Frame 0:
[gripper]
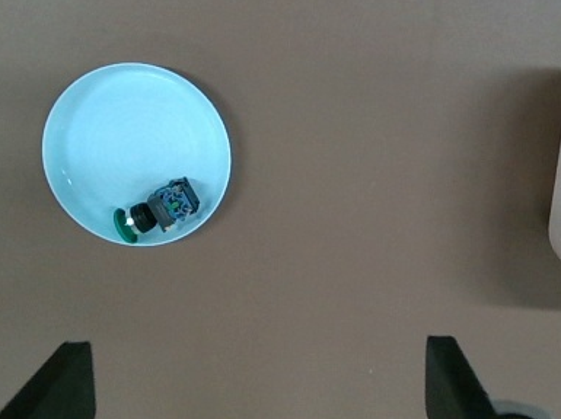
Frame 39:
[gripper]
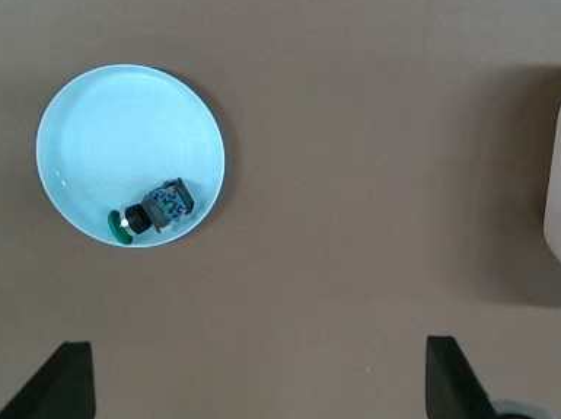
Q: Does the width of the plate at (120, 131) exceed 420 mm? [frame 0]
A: no
